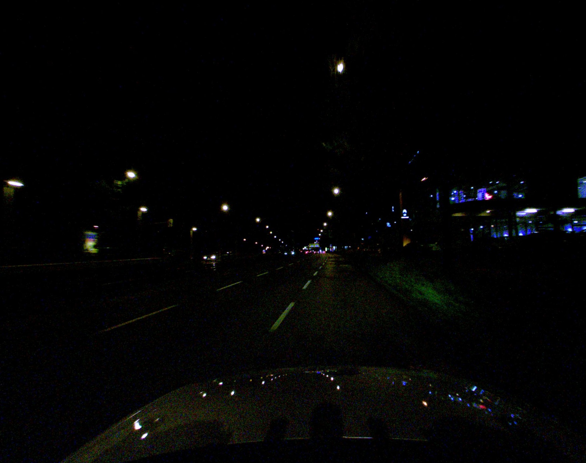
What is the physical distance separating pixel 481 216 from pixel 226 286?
150 ft

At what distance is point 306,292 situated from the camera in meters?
10.7

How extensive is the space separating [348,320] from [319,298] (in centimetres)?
303

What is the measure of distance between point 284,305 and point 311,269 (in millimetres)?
13377

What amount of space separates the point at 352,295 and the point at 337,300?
1.00m

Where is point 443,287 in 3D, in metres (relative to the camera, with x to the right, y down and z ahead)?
(3.71, 1.35, 7.34)

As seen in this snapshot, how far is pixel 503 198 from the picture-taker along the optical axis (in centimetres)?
3419

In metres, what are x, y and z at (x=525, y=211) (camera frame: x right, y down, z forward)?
(32.36, -2.83, 40.72)

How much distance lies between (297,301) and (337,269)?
12.8 metres

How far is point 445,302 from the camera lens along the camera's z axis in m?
6.03

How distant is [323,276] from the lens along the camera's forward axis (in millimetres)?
16448

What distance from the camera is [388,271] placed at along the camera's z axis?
506 inches

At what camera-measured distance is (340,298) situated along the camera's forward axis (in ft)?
30.1

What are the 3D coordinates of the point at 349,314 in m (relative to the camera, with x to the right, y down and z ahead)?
(1.27, 1.85, 6.94)

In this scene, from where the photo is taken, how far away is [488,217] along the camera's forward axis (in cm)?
4360

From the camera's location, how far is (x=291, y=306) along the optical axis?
8341 millimetres

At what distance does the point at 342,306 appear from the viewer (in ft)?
26.0
